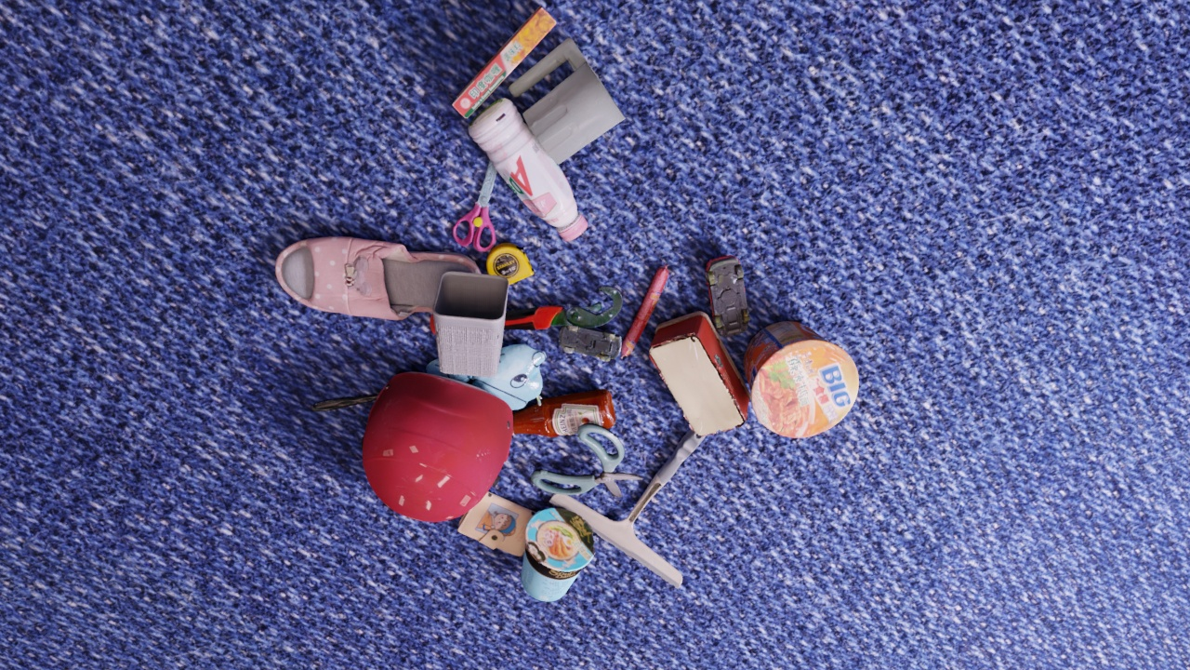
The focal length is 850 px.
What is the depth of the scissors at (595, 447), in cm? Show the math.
Opposite edges: (530, 477), (641, 477)
Actual size across the line of sight ≈ 16.4 cm
Size in pixels = 641 - 530 = 111 px
Distance from the camera = focal length × actual size / size in pixels = 850 × 16.4 / 111 = 125.6 cm
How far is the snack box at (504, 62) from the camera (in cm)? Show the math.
Opposite edges: (549, 14), (457, 112)
Actual size across the line of sight ≈ 16.4 cm
Size in pixels = √((549 - 457)² + (112 - 14)²) = 134 px
Distance from the camera = focal length × actual size / size in pixels = 850 × 16.4 / 134 = 104.0 cm
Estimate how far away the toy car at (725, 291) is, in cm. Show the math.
Opposite edges: (721, 255), (734, 335)
Actual size across the line of sight ≈ 11.3 cm
Size in pixels = √((734 - 721)² + (335 - 255)²) = 81 px
Distance from the camera = focal length × actual size / size in pixels = 850 × 11.3 / 81 = 118.6 cm
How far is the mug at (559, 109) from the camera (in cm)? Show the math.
Opposite edges: (537, 62), (591, 142)
Actual size across the line of sight ≈ 12.1 cm
Size in pixels = √((591 - 537)² + (142 - 62)²) = 97 px
Distance from the camera = focal length × actual size / size in pixels = 850 × 12.1 / 97 = 106.0 cm
